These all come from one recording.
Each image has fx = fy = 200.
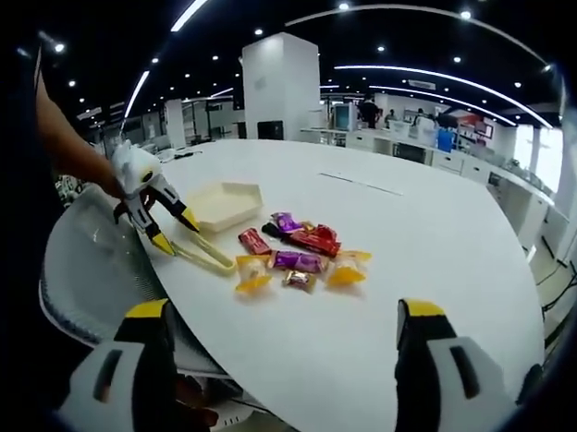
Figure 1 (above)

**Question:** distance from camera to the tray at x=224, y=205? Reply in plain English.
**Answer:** From where the picture was taken, the tray at x=224, y=205 is about 45.7cm away.

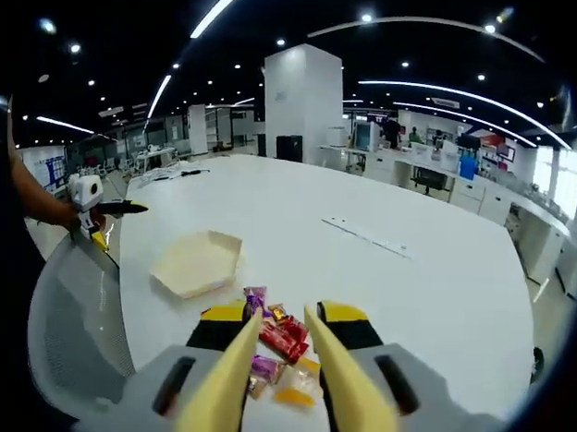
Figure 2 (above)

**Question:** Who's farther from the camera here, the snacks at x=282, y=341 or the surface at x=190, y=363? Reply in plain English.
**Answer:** Depth comparison of the snacks at x=282, y=341 and the surface at x=190, y=363: the farther is the snacks at x=282, y=341.

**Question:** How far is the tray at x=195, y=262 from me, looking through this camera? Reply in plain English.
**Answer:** The estimated depth of the tray at x=195, y=262 from the camera is 39.2cm.

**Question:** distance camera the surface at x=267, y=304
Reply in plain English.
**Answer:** The camera is separated from the surface at x=267, y=304 by 30.8cm.

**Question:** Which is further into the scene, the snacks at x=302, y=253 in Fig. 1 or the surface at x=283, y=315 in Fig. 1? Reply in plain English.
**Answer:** Out of the snacks at x=302, y=253 in Fig. 1 and the surface at x=283, y=315 in Fig. 1, the one further from the camera is the snacks at x=302, y=253 in Fig. 1.

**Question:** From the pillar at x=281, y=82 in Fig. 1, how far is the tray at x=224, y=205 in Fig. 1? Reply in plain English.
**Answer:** The pillar at x=281, y=82 in Fig. 1 and the tray at x=224, y=205 in Fig. 1 sit about 306.4cm from each other.

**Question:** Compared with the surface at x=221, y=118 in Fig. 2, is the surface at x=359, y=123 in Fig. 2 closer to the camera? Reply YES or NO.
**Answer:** YES

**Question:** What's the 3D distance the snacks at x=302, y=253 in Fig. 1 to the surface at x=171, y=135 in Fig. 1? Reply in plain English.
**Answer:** A straight line from the snacks at x=302, y=253 in Fig. 1 to the surface at x=171, y=135 in Fig. 1 would be 643.9cm long.

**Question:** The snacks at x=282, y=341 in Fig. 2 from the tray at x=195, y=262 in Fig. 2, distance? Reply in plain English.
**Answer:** The direct distance between the snacks at x=282, y=341 in Fig. 2 and the tray at x=195, y=262 in Fig. 2 works out to 26.6cm.

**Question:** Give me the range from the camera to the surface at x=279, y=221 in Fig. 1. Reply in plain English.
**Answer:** The depth at the surface at x=279, y=221 in Fig. 1 is 36.2cm.

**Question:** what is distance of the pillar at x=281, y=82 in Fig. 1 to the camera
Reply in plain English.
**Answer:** The estimated depth of the pillar at x=281, y=82 in Fig. 1 from the camera is 263.7cm.

